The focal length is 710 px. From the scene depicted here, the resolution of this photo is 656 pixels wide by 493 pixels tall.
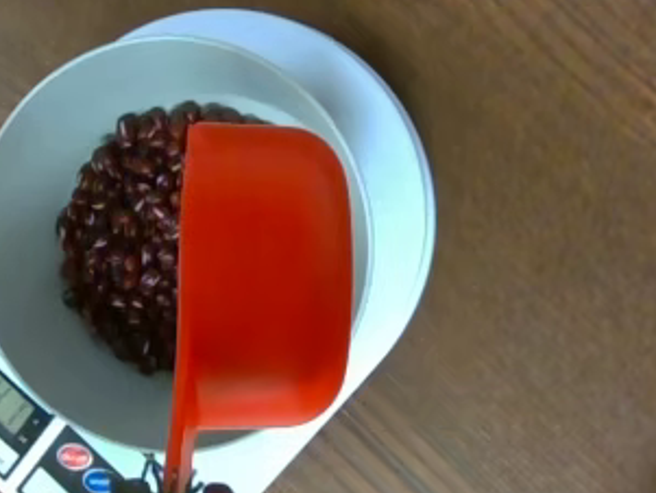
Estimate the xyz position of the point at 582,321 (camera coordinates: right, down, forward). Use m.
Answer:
(0.091, 0.028, 0.280)

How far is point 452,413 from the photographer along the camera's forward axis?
0.28 metres

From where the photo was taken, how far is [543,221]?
280 millimetres

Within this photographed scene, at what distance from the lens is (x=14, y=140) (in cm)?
20.3

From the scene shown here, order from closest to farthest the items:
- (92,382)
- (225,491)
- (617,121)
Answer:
(225,491) < (92,382) < (617,121)

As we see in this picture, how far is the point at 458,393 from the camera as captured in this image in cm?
28.3

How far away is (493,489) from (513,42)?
167 millimetres

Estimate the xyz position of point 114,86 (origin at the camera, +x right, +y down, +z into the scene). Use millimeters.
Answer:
(-68, -51, 217)

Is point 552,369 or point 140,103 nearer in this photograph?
point 140,103

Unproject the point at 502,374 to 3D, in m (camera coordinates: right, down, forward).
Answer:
(0.063, 0.048, 0.282)

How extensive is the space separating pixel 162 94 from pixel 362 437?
0.15 metres

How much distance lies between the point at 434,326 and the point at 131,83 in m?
0.14

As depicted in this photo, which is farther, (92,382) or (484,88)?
(484,88)

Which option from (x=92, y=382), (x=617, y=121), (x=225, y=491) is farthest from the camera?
(x=617, y=121)

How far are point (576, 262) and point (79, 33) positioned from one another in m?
0.21

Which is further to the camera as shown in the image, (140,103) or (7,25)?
(7,25)

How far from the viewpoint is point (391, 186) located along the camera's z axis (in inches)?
9.52

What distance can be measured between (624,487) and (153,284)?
0.616ft

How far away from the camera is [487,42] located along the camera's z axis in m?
0.28

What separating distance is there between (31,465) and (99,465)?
0.102ft

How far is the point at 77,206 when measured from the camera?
23.9 centimetres

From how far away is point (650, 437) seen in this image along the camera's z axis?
0.923ft

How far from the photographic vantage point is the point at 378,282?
0.24m
